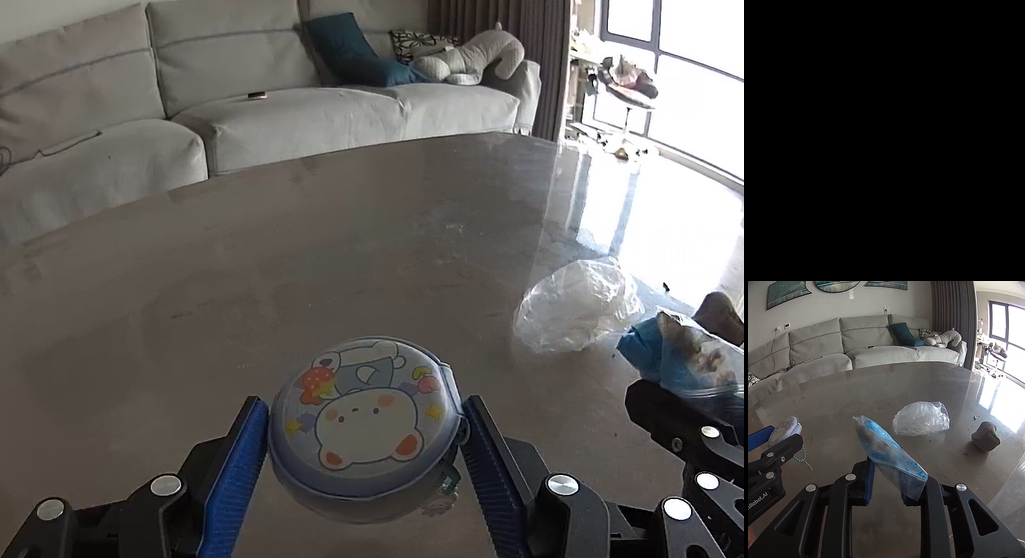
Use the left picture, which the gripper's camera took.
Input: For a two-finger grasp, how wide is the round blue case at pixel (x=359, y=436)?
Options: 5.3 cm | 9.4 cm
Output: 5.3 cm
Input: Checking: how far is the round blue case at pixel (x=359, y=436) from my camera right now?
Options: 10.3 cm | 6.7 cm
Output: 10.3 cm
